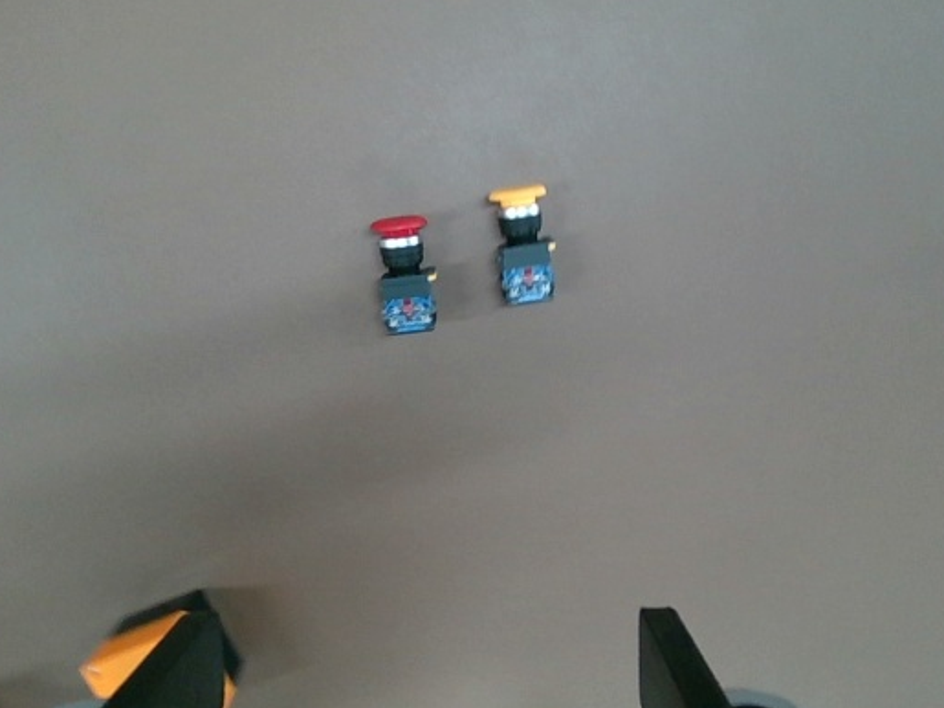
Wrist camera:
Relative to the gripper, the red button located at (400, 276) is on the left.
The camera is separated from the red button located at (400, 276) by 48.3 cm.
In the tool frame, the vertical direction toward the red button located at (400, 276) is up.
